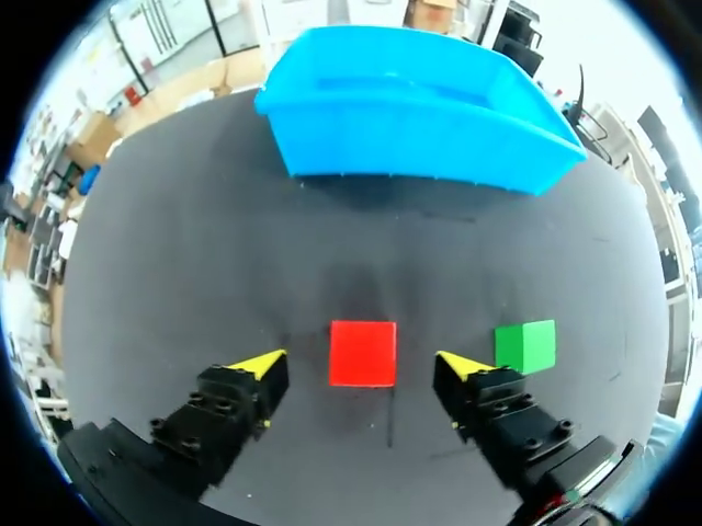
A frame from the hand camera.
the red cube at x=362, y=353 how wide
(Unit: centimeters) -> ~3.0 centimetres
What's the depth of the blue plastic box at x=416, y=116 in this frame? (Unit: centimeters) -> ~10.2 centimetres
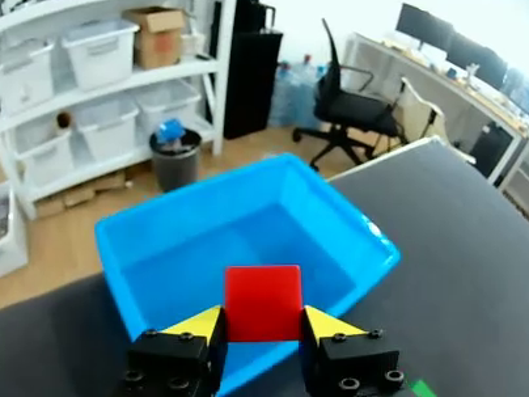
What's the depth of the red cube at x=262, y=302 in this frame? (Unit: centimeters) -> ~11.9 centimetres
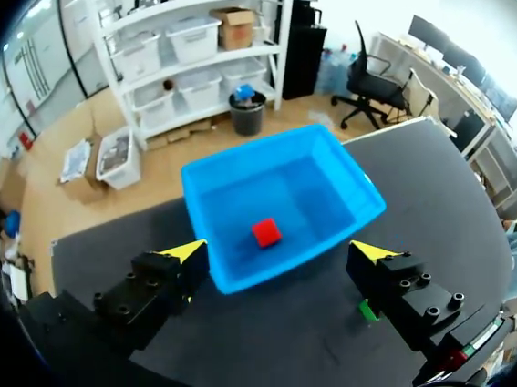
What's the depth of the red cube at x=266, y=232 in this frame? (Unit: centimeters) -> ~23.7 centimetres
